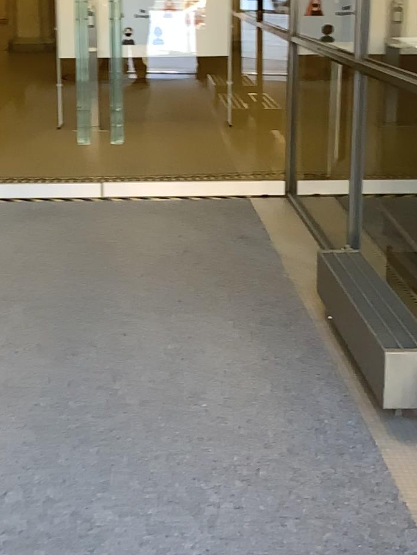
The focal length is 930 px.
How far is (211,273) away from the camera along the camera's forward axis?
495 centimetres

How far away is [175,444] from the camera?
3231mm

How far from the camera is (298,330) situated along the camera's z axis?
167 inches

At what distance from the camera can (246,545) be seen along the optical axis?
270cm

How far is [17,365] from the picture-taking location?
12.5ft

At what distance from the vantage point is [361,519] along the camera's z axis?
2831 millimetres

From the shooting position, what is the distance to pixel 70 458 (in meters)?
3.13

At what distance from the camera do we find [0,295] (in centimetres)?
457

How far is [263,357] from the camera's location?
394 centimetres
